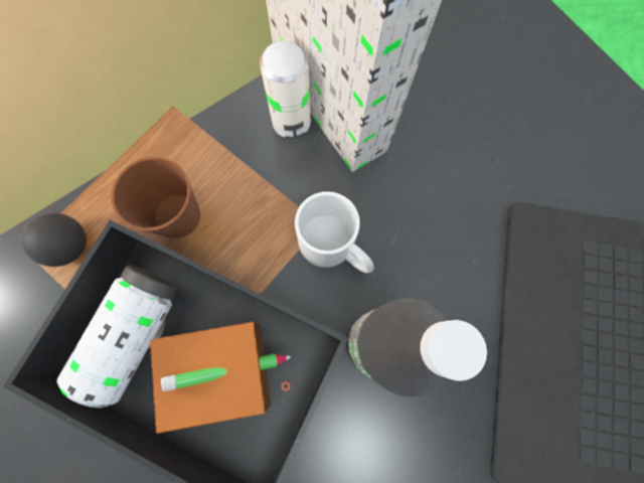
<question>How far back is the cup located at (156, 198) relative to the bottle located at (414, 347), as seen by the camera in centimeters?</question>
<answer>28.4 cm</answer>
<question>Can you tell how far the can located at (287, 88) is from the camera in centimeters?</question>
<answer>45.0 cm</answer>
<question>Let me know the depth of the ball located at (53, 239). Measure in centimeters.</question>
<answer>46.7 cm</answer>
<question>I'm wondering how far the point at (117, 145) is from the bottle located at (414, 347). Measure in centimeters.</question>
<answer>100.8 cm</answer>
<question>Tell me the distance from the viewpoint to the point at (226, 373). Measure in centimeters.</question>
<answer>43.5 cm</answer>
<question>How much is the distance from the can located at (287, 88) to the cup located at (156, 198) in centimeters?</question>
<answer>22.5 cm</answer>
<question>I want to know how far the point at (532, 53) is from the camera. Measure in centimeters.</question>
<answer>60.3 cm</answer>
<question>distance from camera to the point at (284, 12) in centimeters?</question>
<answer>45.2 cm</answer>
